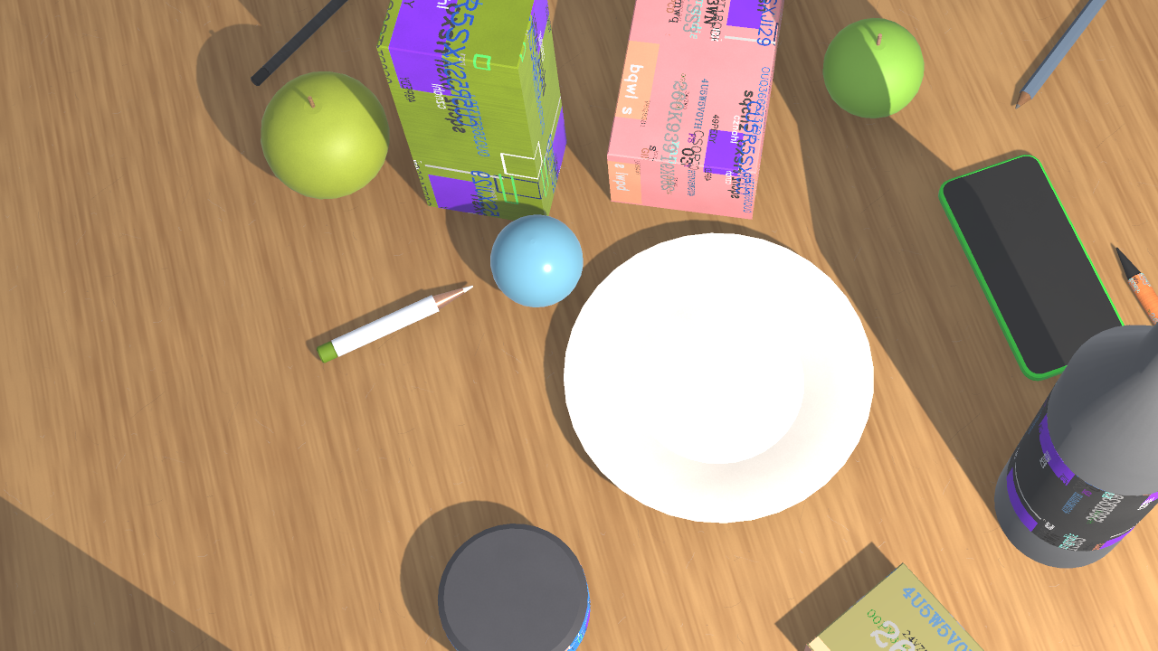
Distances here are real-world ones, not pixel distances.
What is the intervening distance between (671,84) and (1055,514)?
1.125 feet

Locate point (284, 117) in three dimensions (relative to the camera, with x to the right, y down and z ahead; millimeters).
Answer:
(-180, -127, 1003)

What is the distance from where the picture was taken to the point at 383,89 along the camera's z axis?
3.570 feet

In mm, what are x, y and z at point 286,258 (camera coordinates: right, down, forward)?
(-187, -43, 1046)

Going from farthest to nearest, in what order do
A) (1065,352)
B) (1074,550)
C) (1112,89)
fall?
(1112,89), (1065,352), (1074,550)

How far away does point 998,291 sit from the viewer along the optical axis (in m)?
1.00

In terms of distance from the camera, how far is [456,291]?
1.02 metres

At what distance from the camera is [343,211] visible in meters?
1.06

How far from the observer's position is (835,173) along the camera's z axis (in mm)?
1045

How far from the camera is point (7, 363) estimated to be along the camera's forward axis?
1030 millimetres

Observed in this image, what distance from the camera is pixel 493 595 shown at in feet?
3.02

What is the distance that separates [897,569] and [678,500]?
13.1cm

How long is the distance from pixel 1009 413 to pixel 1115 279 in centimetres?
11.2

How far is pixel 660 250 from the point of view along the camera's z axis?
3.323ft

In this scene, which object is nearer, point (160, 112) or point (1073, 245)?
point (1073, 245)

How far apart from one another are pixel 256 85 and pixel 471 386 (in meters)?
0.26

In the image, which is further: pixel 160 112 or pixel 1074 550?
pixel 160 112
